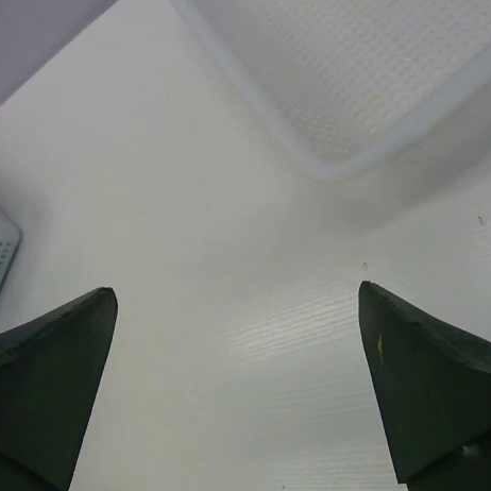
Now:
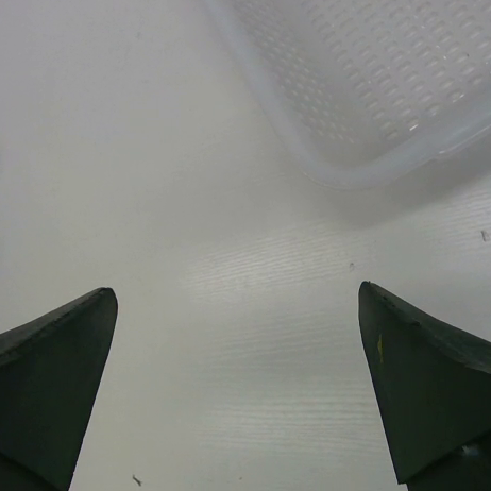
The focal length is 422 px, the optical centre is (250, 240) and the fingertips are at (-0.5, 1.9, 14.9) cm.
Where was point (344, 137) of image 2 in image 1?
[341, 148]
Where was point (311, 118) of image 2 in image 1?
[308, 133]
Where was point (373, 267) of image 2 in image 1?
[380, 272]
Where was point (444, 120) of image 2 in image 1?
[418, 110]
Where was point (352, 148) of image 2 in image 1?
[346, 154]
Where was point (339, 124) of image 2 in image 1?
[335, 138]
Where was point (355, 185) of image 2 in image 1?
[345, 174]
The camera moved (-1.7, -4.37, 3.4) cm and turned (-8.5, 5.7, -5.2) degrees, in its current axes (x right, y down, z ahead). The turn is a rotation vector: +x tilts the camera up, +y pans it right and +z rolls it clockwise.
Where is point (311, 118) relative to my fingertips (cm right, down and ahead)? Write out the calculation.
Same point in image 1: (308, 133)
Lens distortion: small
Without the rotation = (308, 133) rotated by (8.5, -5.7, 5.2) degrees = (280, 69)
Shift in y = 69 − 118 = -49 px
Pixels from centre = 69 − 240 = -171 px
Depth = (focal length × move down − pixels from centre × move ahead) / shift = (422 × (-4.37) − (-171) × 3.4) / (-49) = (-1844.14 − (-581.4)) / (-49) = -1262.74 / (-49) = 25.8 cm
Right of the camera = (x − centre x) × depth / focal length = (311 − 250) × 25.8 / 422 = 3.7 cm
Down from the camera = (y − centre y) × depth / focal length = (118 − 240) × 25.8 / 422 = -7.5 cm
From the fingertips = (right, down, depth) − fingertips = (3.7, -7.5, 25.8) − (-0.5, 1.9, 14.9) = (4.2, -9.4, 10.9) cm
Would the fingertips close on that exact spot? no
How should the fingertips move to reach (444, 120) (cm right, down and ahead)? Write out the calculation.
Same point in image 1: (418, 110)
Lens distortion: small
Without the rotation = (418, 110) rotated by (8.5, -5.7, 5.2) degrees = (393, 59)
Shift in y = 59 − 120 = -61 px
Pixels from centre = 59 − 240 = -181 px
Depth = (focal length × move down − pixels from centre × move ahead) / shift = (422 × (-4.37) − (-181) × 3.4) / (-61) = (-1844.14 − (-615.4)) / (-61) = -1228.74 / (-61) = 20.1 cm
Right of the camera = (x − centre x) × depth / focal length = (444 − 250) × 20.1 / 422 = 9.2 cm
Down from the camera = (y − centre y) × depth / focal length = (120 − 240) × 20.1 / 422 = -5.7 cm
From the fingertips = (right, down, depth) − fingertips = (9.2, -5.7, 20.1) − (-0.5, 1.9, 14.9) = (9.7, -7.6, 5.2) cm
Would the fingertips close on that exact spot? no
